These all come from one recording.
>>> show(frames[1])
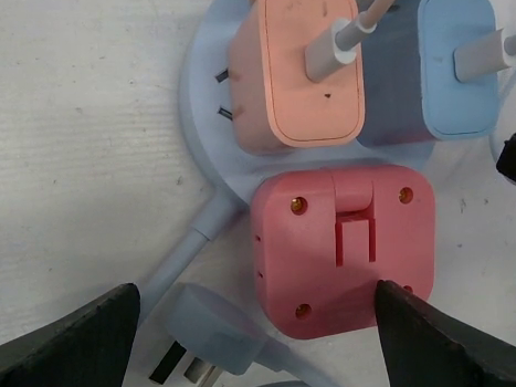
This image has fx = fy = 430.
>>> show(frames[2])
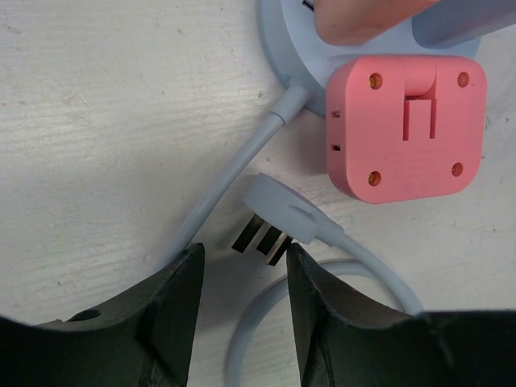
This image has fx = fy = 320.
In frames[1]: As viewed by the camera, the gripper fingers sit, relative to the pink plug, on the left.
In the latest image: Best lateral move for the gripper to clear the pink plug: left.
